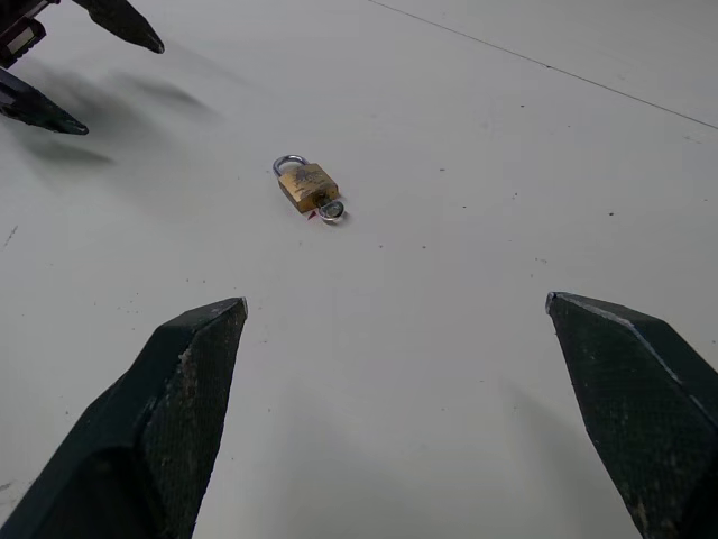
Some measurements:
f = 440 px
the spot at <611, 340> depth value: 78 mm
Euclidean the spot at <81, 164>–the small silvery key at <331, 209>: 154 mm
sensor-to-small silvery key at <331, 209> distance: 220 mm
